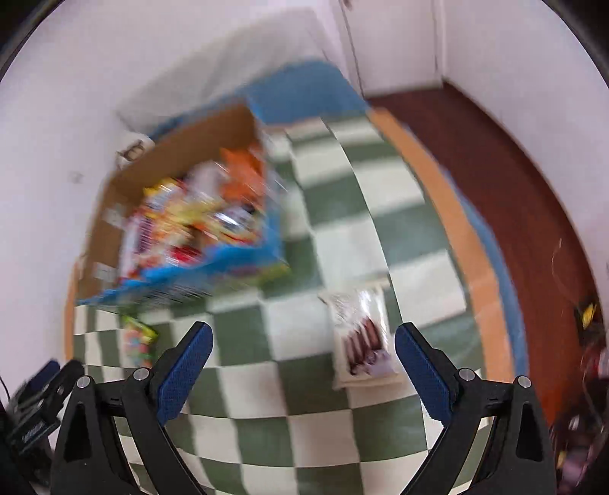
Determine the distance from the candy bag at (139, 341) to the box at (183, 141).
Approximately 33.4 centimetres
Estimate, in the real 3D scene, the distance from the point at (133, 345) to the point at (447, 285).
Approximately 46.6 centimetres
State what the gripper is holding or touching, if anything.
The gripper's jaws are open and it isn't holding anything.
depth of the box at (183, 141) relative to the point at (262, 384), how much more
Approximately 5.4 centimetres
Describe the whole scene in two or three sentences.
A bed-like surface with a green-and-white checked cover stands beside a white wall, with a dark reddish floor to its right. An open box full of colorful packets sits on the cover, and a white packet with brown pictures on it lies between the open gripper jaws. A smaller green and yellow packet lies near the box.
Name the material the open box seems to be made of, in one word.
Cardboard
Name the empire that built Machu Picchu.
Machu Picchu was built by the Inca Empire.
